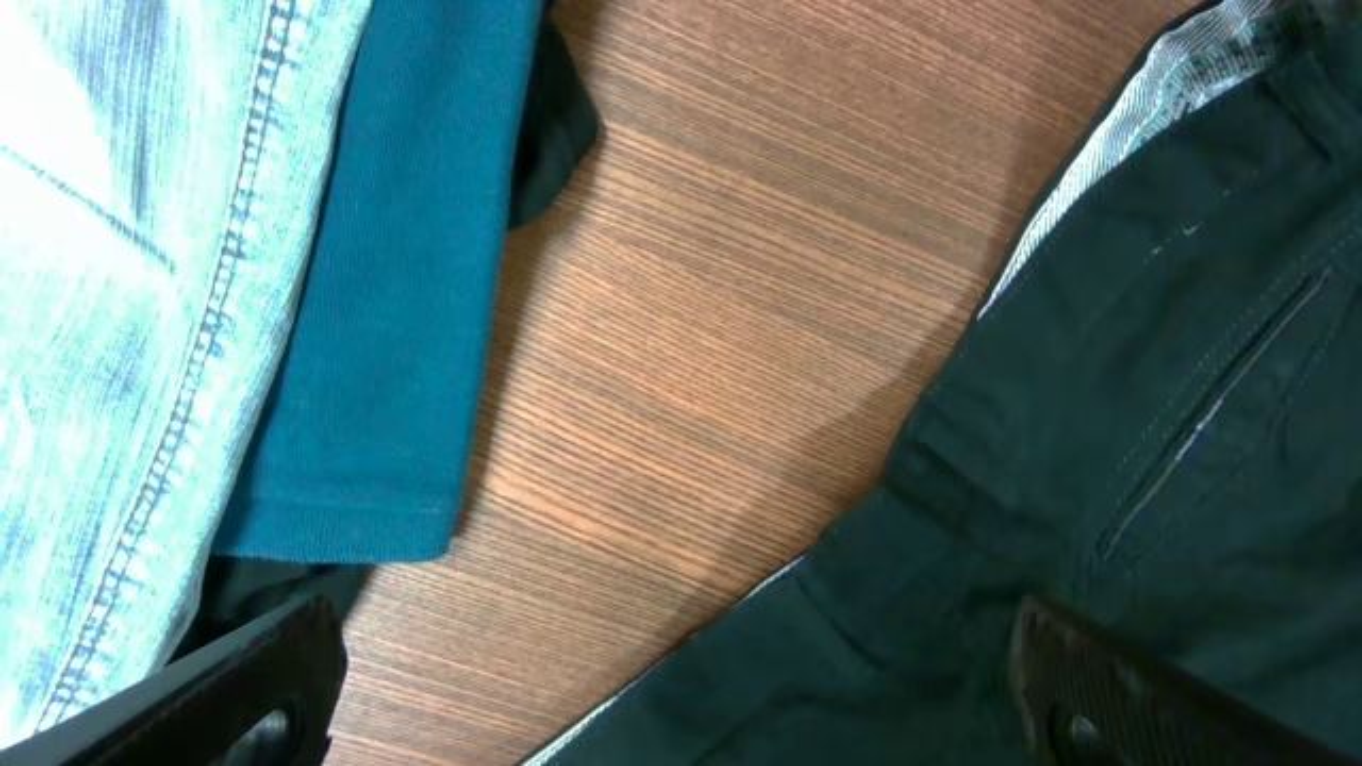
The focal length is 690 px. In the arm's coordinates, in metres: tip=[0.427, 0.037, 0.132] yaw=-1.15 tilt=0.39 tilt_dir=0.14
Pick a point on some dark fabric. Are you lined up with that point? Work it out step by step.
Dark fabric: at (1122, 469)
Where the gripper would land: (632, 449)
Error right in the image: about 0.185 m
Error up in the image: about -0.010 m
Image right, in the arm's axes = (cos(yaw), sin(yaw)) = (cos(-1.15), sin(-1.15)) = (0.408, -0.913)
Image up, in the arm's axes = (-sin(yaw), cos(yaw)) = (0.913, 0.408)
Move = error right * image right + error up * image up = 0.185 * (0.408, -0.913) + (-0.010) * (0.913, 0.408) = (0.066, -0.173) m
New position = tip + move = (0.427, 0.037) + (0.066, -0.173) = (0.493, -0.136) m
Length of the move = sqrt(0.066^2 + (-0.173)^2) = 0.185 m
Lined up (within 0.02 m)? 0.185 >= 0.02, so no
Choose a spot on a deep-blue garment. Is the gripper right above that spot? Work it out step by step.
Deep-blue garment: at (347, 492)
Where the gripper would land: (632, 449)
Error right in the image: about -0.086 m
Error up in the image: about -0.010 m
Image right, in the arm's axes = (cos(yaw), sin(yaw)) = (cos(-1.15), sin(-1.15)) = (0.408, -0.913)
Image up, in the arm's axes = (-sin(yaw), cos(yaw)) = (0.913, 0.408)
Move = error right * image right + error up * image up = -0.086 * (0.408, -0.913) + (-0.010) * (0.913, 0.408) = (-0.044, 0.074) m
New position = tip + move = (0.427, 0.037) + (-0.044, 0.074) = (0.383, 0.111) m
Length of the move = sqrt((-0.044)^2 + 0.074^2) = 0.086 m
Lined up (within 0.02 m)? 0.086 >= 0.02, so no
